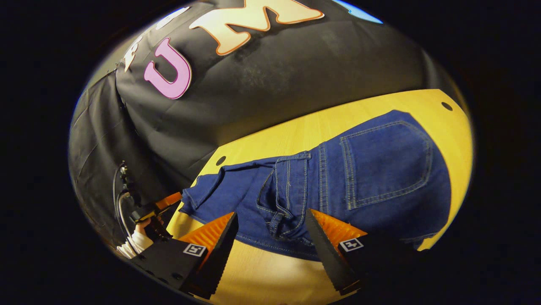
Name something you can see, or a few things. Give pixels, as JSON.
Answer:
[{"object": "wooden table", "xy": [270, 271]}]

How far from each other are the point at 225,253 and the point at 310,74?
449 mm

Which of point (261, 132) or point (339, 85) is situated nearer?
point (339, 85)

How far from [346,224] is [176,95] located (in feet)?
2.079

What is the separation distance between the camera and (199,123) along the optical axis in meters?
0.499

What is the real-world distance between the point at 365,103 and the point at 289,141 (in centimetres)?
28.5

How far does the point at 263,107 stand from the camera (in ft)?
1.402

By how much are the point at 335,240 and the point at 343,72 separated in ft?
1.409

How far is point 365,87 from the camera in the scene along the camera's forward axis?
29.1 cm

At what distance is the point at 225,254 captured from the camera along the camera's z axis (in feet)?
0.262

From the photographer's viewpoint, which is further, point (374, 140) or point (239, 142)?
point (239, 142)

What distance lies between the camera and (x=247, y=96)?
1.322ft

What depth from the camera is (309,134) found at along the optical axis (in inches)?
14.24

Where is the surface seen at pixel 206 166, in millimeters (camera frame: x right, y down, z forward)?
(-280, 53, 540)

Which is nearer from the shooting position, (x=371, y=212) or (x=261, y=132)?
(x=371, y=212)

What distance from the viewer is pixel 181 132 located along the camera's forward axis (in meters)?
0.530

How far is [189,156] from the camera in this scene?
0.629 meters

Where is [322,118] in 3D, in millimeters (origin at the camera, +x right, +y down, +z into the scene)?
(159, -132, 385)
